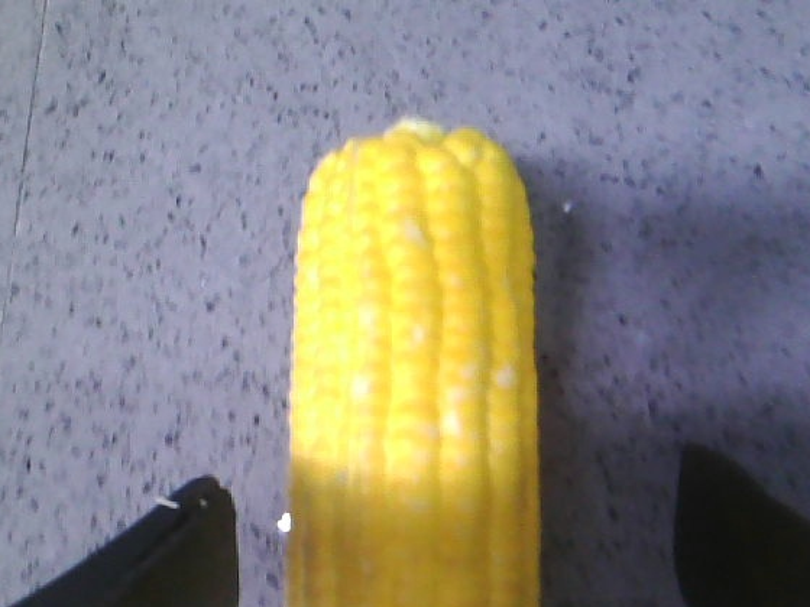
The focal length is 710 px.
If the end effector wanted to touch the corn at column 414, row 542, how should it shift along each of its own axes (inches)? left by 0.3; down by 0.3; forward by 0.2
